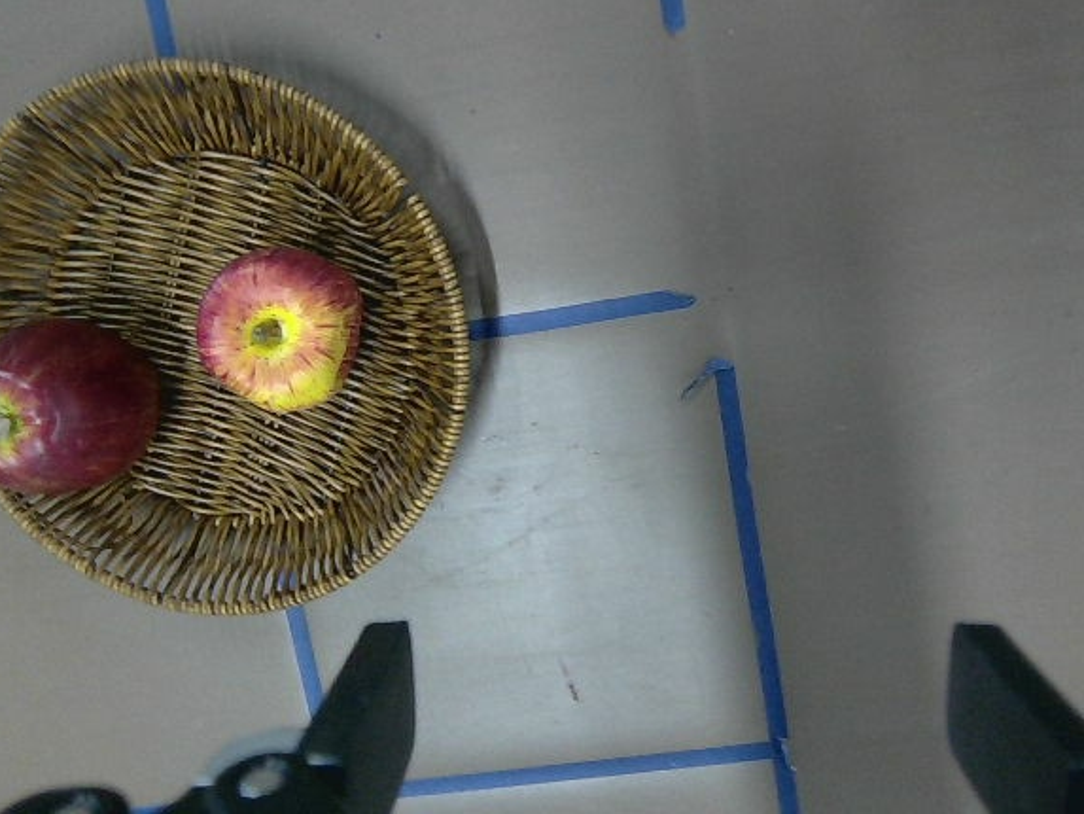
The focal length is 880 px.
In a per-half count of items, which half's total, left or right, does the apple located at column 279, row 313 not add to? right
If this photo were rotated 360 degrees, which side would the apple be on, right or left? left
